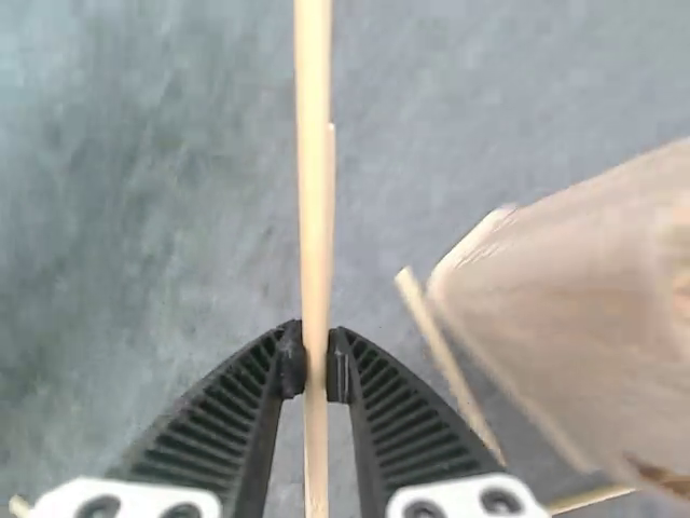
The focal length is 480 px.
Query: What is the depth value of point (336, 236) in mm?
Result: 248
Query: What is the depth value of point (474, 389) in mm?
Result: 255
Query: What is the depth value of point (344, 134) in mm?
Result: 251
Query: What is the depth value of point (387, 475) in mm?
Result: 84
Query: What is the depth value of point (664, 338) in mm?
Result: 113
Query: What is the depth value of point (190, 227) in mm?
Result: 235
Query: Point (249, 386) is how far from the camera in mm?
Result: 105
